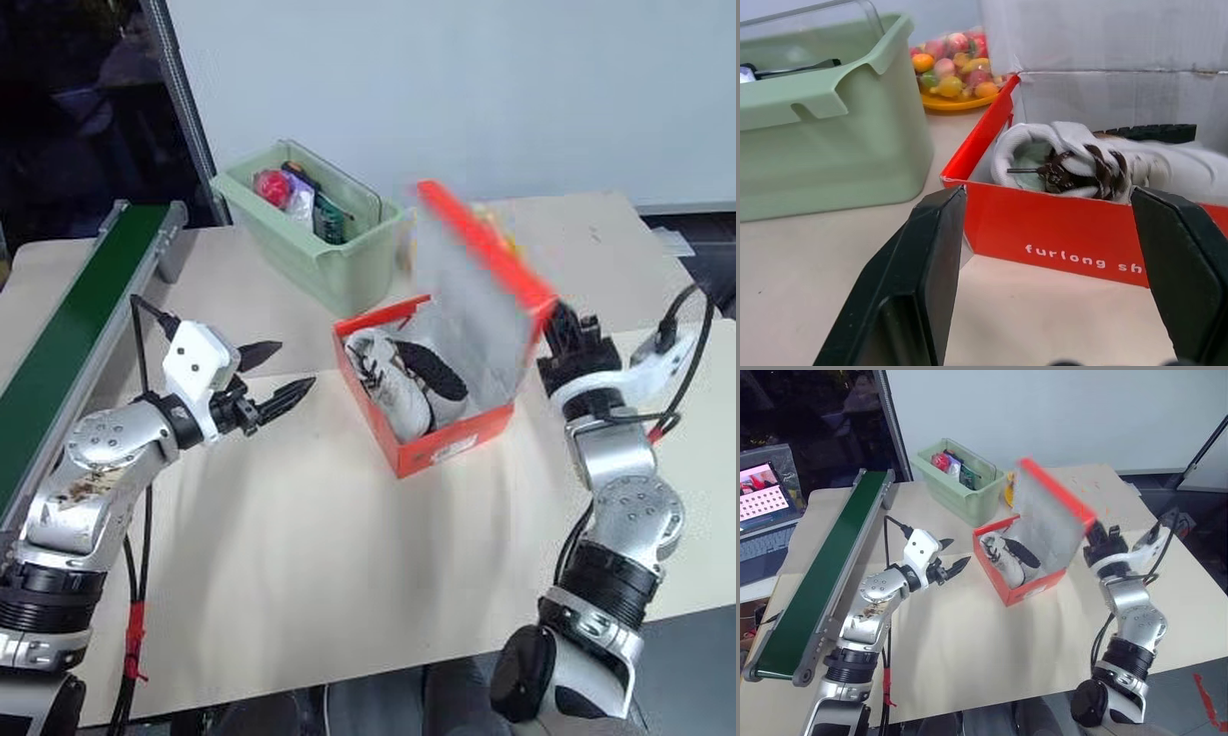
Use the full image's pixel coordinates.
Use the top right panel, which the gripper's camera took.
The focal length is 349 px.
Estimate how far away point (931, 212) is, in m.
0.08
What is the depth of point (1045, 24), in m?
0.28
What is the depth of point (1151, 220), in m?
0.09
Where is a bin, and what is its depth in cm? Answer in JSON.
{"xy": [819, 135], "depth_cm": 26.3}
